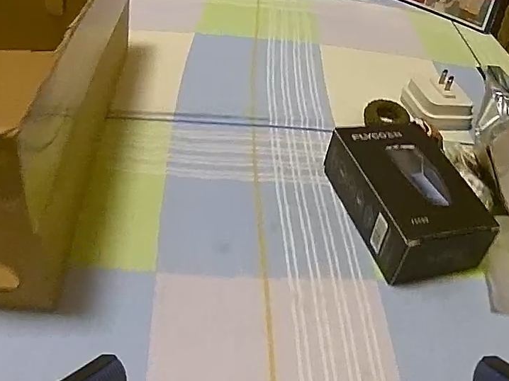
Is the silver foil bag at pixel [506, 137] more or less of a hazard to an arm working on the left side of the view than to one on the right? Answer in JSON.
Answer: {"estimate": "less"}
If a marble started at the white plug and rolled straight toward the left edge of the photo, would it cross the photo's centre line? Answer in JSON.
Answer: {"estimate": "yes"}
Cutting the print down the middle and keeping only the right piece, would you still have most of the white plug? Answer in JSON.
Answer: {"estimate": "yes"}
